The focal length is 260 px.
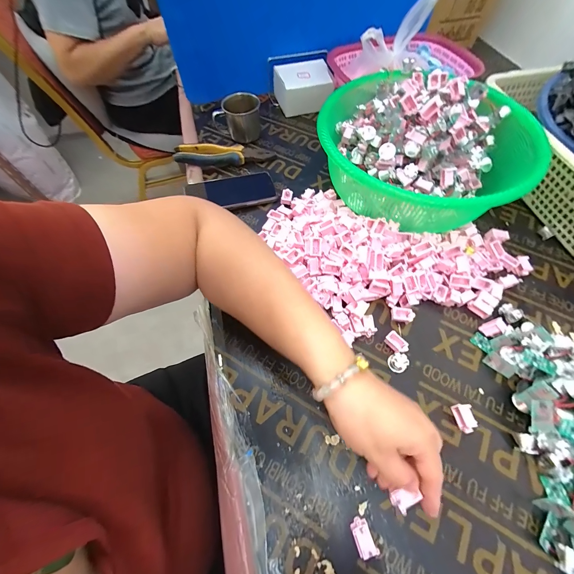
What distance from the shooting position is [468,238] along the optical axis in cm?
40.7

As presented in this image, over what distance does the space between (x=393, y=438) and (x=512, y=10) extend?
1108mm

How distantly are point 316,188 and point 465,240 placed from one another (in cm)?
26.6

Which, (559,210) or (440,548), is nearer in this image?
(440,548)

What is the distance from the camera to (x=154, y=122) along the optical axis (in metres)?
0.915

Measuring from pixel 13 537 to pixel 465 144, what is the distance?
63.2 cm

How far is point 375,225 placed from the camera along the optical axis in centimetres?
39.6

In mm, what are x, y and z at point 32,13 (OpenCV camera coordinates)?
(-664, -714, 688)

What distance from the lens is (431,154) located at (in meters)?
0.402

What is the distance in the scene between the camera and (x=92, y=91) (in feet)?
2.647

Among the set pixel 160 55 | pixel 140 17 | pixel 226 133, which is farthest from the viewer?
pixel 160 55

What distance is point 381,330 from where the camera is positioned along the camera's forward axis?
0.378 m

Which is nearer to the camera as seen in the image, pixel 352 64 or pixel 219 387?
pixel 219 387

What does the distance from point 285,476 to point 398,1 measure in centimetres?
121.6

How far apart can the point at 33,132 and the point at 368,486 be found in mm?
1887

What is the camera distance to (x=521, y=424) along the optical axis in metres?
0.318

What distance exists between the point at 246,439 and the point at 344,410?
0.155m

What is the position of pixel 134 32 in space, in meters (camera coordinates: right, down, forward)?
(-0.377, -0.629, 0.654)

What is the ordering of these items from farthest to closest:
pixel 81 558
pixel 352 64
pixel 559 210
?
1. pixel 352 64
2. pixel 559 210
3. pixel 81 558

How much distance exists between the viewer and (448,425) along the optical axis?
1.048ft

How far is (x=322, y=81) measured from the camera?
0.575m

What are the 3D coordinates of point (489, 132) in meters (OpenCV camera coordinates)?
(0.342, -0.260, 0.445)

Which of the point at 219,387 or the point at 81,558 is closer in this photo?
the point at 81,558
